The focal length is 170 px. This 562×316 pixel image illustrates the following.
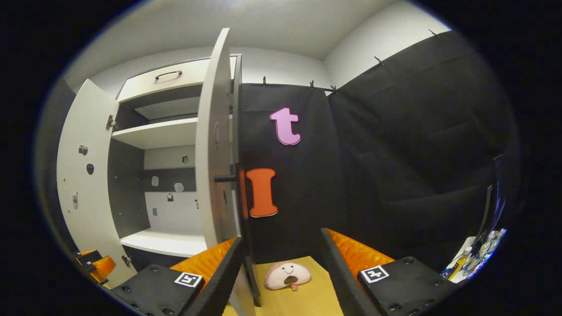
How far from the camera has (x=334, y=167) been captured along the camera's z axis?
103.2 cm

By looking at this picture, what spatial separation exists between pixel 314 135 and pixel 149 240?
1.13m

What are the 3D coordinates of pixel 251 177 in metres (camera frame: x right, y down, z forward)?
(-0.170, 0.127, 0.929)

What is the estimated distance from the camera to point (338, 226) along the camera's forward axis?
0.95 m

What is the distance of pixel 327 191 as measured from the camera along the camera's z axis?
0.99 meters

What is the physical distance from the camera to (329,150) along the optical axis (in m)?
1.05

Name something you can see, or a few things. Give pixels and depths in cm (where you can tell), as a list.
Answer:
- pink plush toy (287, 275): 59.1 cm
- table (296, 309)

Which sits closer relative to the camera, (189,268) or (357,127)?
(189,268)

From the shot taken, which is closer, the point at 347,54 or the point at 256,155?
the point at 256,155

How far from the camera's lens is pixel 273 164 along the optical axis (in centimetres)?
96.7

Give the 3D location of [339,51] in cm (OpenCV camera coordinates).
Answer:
(77.2, -158.6, 160.0)

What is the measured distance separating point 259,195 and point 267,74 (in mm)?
1499

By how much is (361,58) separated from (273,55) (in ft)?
3.56

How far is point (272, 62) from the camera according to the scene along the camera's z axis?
1.68 meters

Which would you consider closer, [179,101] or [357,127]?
[179,101]

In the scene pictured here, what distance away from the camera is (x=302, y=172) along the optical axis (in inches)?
38.89

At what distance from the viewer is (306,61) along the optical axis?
1.81 metres

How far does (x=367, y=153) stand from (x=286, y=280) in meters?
0.93
